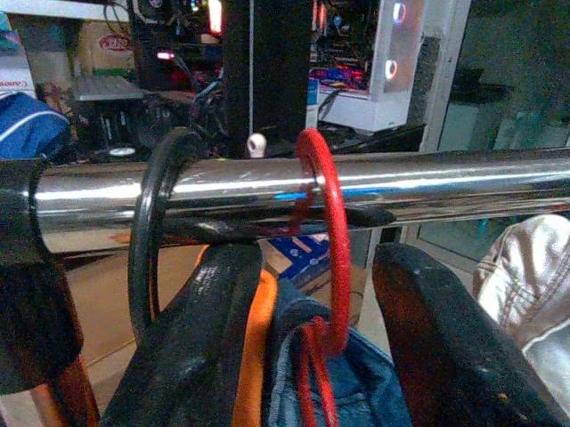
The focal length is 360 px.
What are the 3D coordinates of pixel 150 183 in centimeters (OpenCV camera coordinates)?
(-3.6, -0.8, 9.4)

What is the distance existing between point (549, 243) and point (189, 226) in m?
0.367

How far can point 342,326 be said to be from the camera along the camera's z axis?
0.288 feet

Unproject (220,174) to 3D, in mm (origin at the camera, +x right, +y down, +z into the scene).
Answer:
(-19, -11, 104)

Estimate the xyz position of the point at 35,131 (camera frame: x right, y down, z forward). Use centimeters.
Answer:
(-50.3, -16.3, 71.8)

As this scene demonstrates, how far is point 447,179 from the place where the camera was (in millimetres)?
117

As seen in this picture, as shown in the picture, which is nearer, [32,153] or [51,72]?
[32,153]

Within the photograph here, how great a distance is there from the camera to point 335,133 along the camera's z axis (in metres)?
1.056

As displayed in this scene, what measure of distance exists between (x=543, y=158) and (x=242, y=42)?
68.6 cm

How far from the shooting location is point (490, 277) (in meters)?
0.392

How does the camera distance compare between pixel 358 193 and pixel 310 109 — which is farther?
pixel 310 109

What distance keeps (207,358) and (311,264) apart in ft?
2.855

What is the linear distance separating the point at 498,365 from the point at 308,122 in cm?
101.2

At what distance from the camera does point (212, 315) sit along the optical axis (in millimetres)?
67

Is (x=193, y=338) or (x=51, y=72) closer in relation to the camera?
(x=193, y=338)

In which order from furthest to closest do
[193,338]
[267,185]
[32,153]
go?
[32,153]
[267,185]
[193,338]

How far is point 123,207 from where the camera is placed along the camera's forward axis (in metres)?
0.097

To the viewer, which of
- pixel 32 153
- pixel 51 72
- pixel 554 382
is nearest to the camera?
pixel 554 382

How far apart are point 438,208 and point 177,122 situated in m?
0.821

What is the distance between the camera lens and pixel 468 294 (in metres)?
0.073

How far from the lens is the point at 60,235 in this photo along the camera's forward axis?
0.100 metres

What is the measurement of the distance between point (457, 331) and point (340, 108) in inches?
43.71

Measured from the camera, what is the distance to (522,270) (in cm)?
36.3
